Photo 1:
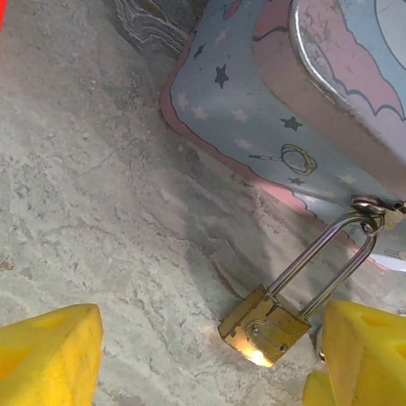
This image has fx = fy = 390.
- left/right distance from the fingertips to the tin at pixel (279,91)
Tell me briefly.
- Should be 1.7 centimeters right.
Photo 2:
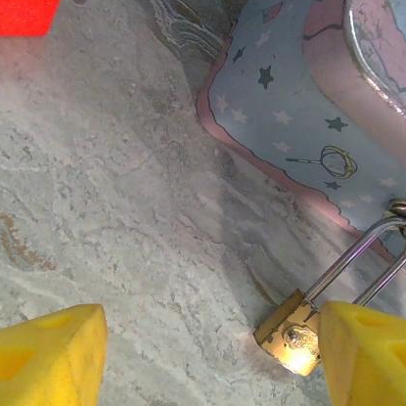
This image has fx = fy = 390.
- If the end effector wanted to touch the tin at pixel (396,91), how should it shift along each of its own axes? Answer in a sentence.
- The fingertips need to go 4.5 centimeters right, 5.1 centimeters up and 2.5 centimeters forward.
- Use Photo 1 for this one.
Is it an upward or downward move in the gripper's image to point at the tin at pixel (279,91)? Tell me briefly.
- Up, as the camera sees it.
